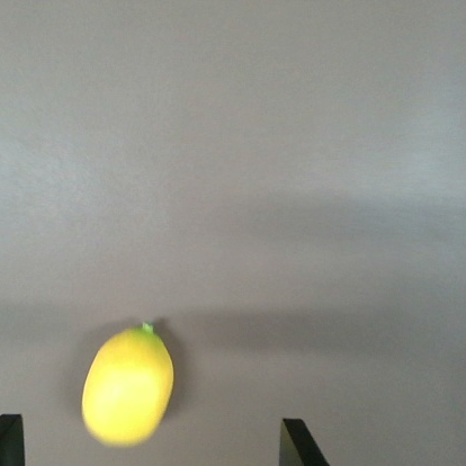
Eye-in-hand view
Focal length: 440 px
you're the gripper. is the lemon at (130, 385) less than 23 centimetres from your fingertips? yes
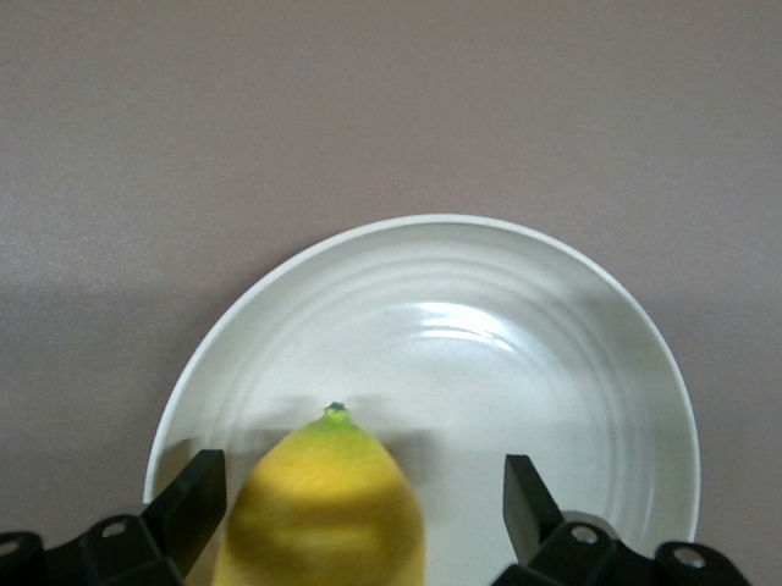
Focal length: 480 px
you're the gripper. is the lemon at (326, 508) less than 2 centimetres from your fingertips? no
